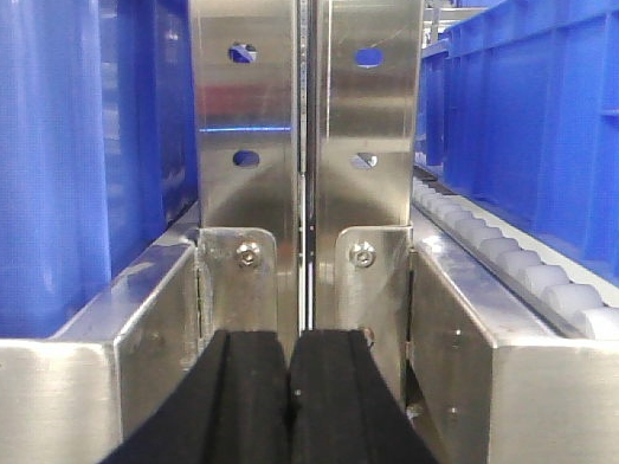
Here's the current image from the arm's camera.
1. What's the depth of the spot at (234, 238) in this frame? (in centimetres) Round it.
28
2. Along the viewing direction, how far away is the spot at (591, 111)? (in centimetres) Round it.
32
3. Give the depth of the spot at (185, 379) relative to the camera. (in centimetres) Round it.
9
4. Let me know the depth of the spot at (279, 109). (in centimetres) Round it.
27
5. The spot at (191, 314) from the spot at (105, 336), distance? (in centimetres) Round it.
10
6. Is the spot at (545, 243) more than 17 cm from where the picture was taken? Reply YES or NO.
YES
